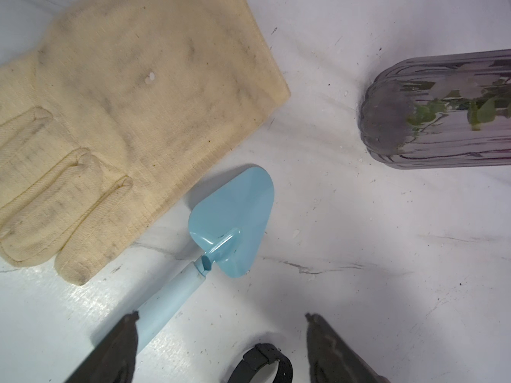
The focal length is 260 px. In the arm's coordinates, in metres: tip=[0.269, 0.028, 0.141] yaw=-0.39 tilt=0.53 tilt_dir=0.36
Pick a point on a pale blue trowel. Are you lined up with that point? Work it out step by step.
Pale blue trowel: at (227, 220)
Going straight down, the gripper lands at: (165, 232)
Error right in the image: about 0.045 m
Error up in the image: about 0.010 m
Image right, in the arm's axes = (cos(yaw), sin(yaw)) = (cos(-0.39), sin(-0.39)) = (0.925, -0.380)
Image up, in the arm's axes = (-sin(yaw), cos(yaw)) = (0.380, 0.925)
Move = error right * image right + error up * image up = 0.045 * (0.925, -0.380) + 0.010 * (0.380, 0.925) = (0.045, -0.008) m
Target = tip + move = (0.269, 0.028) + (0.045, -0.008) = (0.314, 0.020) m
Length of the move = sqrt(0.045^2 + (-0.008)^2) = 0.046 m
Lined up (within 0.02 m)? 0.046 >= 0.02, so no
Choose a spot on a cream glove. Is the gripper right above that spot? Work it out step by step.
Cream glove: at (90, 130)
Going straight down, the gripper lands at: (165, 232)
Error right in the image: about -0.049 m
Error up in the image: about 0.075 m
Image right, in the arm's axes = (cos(yaw), sin(yaw)) = (cos(-0.39), sin(-0.39)) = (0.925, -0.380)
Image up, in the arm's axes = (-sin(yaw), cos(yaw)) = (0.380, 0.925)
Move = error right * image right + error up * image up = -0.049 * (0.925, -0.380) + 0.075 * (0.380, 0.925) = (-0.017, 0.088) m
Target = tip + move = (0.269, 0.028) + (-0.017, 0.088) = (0.252, 0.116) m
Length of the move = sqrt((-0.017)^2 + 0.088^2) = 0.090 m
Lined up (within 0.02 m)? 0.090 >= 0.02, so no
